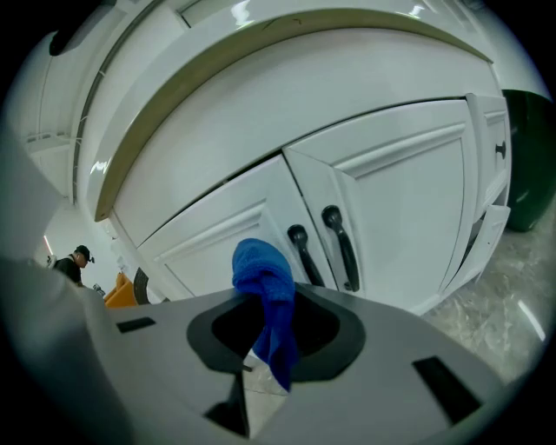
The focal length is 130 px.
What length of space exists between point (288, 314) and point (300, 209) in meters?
0.089

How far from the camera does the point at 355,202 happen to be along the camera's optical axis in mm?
115

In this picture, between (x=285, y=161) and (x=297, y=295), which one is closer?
(x=297, y=295)

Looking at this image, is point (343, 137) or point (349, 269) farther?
point (349, 269)

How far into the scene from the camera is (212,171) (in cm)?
11.1

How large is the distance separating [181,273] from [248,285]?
0.180m

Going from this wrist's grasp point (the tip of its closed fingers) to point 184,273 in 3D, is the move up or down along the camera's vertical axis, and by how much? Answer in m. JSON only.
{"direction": "down", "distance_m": 0.035}

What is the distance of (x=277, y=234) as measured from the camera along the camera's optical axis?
0.134 metres

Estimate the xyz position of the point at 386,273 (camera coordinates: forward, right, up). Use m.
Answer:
(0.148, 0.153, -0.076)

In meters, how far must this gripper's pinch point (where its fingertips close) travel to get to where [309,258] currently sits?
0.042

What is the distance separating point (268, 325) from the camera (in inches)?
3.47

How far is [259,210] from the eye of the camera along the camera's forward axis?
125 mm

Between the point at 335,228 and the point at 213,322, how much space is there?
0.370 ft

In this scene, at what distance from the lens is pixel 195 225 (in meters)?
0.136

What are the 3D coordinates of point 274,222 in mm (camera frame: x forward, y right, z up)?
(129, -4, -2)

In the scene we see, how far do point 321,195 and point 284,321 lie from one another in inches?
4.31

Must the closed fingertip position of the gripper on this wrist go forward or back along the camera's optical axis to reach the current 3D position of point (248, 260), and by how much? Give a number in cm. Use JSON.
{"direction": "back", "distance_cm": 1.8}

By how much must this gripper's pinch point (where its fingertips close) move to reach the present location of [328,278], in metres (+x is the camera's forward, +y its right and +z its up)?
(0.046, 0.071, -0.022)

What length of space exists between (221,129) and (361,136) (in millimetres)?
122

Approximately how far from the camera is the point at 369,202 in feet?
0.375

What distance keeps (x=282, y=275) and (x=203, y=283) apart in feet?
0.570

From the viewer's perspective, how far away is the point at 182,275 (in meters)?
0.183

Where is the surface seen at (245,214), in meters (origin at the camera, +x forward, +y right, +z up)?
(0.127, -0.033, 0.006)

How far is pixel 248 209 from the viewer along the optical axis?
0.125 m

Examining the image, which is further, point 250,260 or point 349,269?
point 349,269
